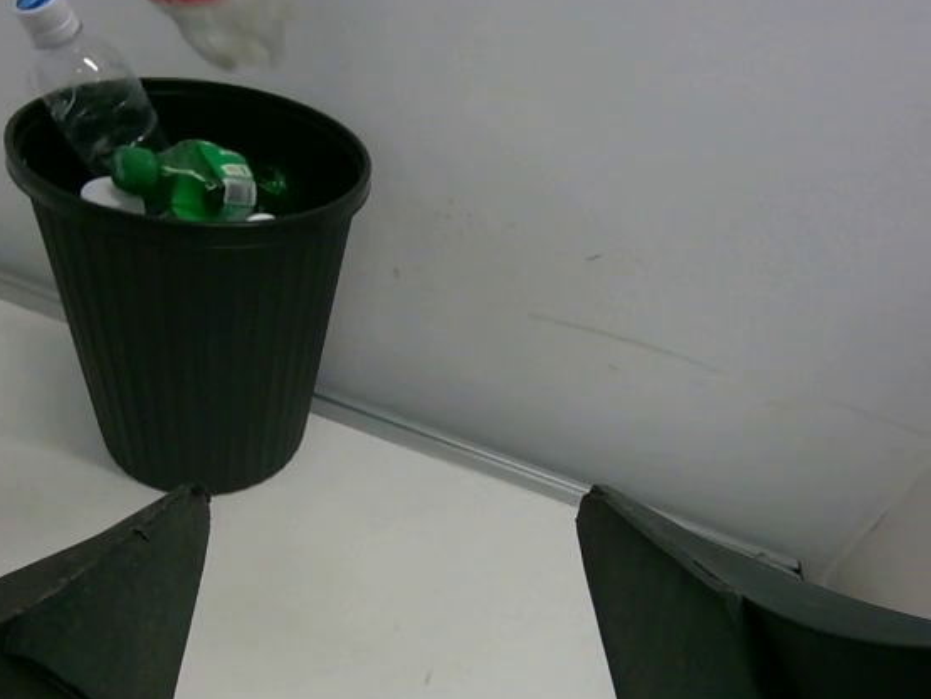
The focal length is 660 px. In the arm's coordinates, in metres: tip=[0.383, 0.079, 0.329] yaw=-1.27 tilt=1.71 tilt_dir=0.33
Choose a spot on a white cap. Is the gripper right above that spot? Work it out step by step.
White cap: pixel (44, 27)
Spot straight below the gripper: below the picture
Offset right in the picture: about -0.217 m
Offset up in the picture: about 0.354 m
Picture right, in the arm's axes = (cos(yaw), sin(yaw)) = (cos(-1.27), sin(-1.27)) = (0.296, -0.955)
Picture up, in the arm's axes = (-sin(yaw), cos(yaw)) = (0.955, 0.296)
Move = offset right * picture right + offset up * picture up = -0.217 * (0.296, -0.955) + 0.354 * (0.955, 0.296) = (0.274, 0.312) m
New position = tip + move = (0.383, 0.079) + (0.274, 0.312) = (0.657, 0.391) m
Distance to move = sqrt(0.274^2 + 0.312^2) = 0.415 m
Lined up (within 0.02 m)? 0.415 >= 0.02, so no
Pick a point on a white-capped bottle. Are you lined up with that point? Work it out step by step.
White-capped bottle: pixel (96, 101)
Spot straight below the gripper: below the picture
Offset right in the picture: about -0.194 m
Offset up in the picture: about 0.364 m
Picture right, in the arm's axes = (cos(yaw), sin(yaw)) = (cos(-1.27), sin(-1.27)) = (0.296, -0.955)
Picture up, in the arm's axes = (-sin(yaw), cos(yaw)) = (0.955, 0.296)
Move = offset right * picture right + offset up * picture up = -0.194 * (0.296, -0.955) + 0.364 * (0.955, 0.296) = (0.290, 0.293) m
New position = tip + move = (0.383, 0.079) + (0.290, 0.293) = (0.673, 0.372) m
Distance to move = sqrt(0.290^2 + 0.293^2) = 0.412 m
Lined up (within 0.02 m)? 0.412 >= 0.02, so no
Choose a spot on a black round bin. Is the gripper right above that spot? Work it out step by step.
Black round bin: pixel (197, 320)
Spot straight below the gripper: below the picture
Offset right in the picture: about -0.106 m
Offset up in the picture: about 0.258 m
Picture right, in the arm's axes = (cos(yaw), sin(yaw)) = (cos(-1.27), sin(-1.27)) = (0.296, -0.955)
Picture up, in the arm's axes = (-sin(yaw), cos(yaw)) = (0.955, 0.296)
Move = offset right * picture right + offset up * picture up = -0.106 * (0.296, -0.955) + 0.258 * (0.955, 0.296) = (0.215, 0.178) m
New position = tip + move = (0.383, 0.079) + (0.215, 0.178) = (0.598, 0.257) m
Distance to move = sqrt(0.215^2 + 0.178^2) = 0.279 m
Lined up (within 0.02 m)? 0.279 >= 0.02, so no
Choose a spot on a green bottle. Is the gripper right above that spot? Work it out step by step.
Green bottle: pixel (200, 182)
Spot straight below the gripper: below the picture
Offset right in the picture: about -0.126 m
Offset up in the picture: about 0.360 m
Picture right, in the arm's axes = (cos(yaw), sin(yaw)) = (cos(-1.27), sin(-1.27)) = (0.296, -0.955)
Picture up, in the arm's axes = (-sin(yaw), cos(yaw)) = (0.955, 0.296)
Move = offset right * picture right + offset up * picture up = -0.126 * (0.296, -0.955) + 0.360 * (0.955, 0.296) = (0.307, 0.227) m
New position = tip + move = (0.383, 0.079) + (0.307, 0.227) = (0.690, 0.306) m
Distance to move = sqrt(0.307^2 + 0.227^2) = 0.382 m
Lined up (within 0.02 m)? 0.382 >= 0.02, so no
